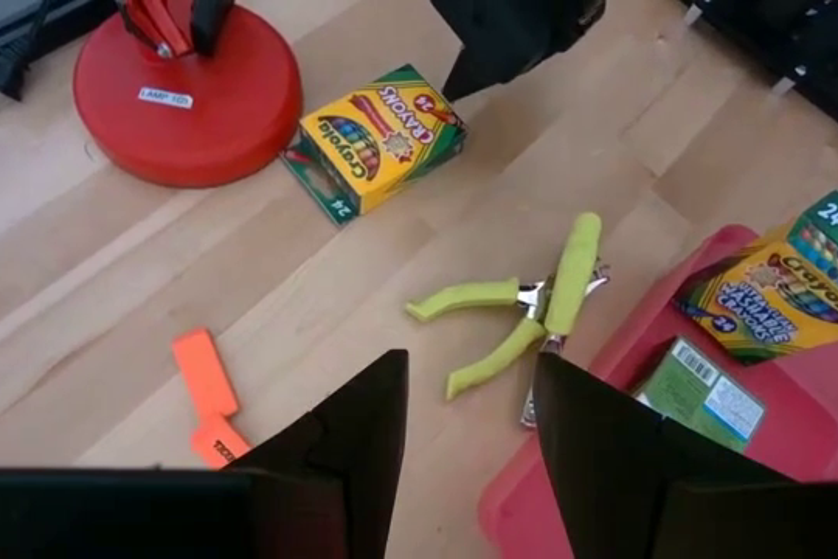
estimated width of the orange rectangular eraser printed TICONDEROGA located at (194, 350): 0.02 m.
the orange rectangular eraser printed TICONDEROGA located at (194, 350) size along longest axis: 0.05 m.
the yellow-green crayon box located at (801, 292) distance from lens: 0.29 m.
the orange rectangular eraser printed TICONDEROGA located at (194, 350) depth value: 0.30 m.
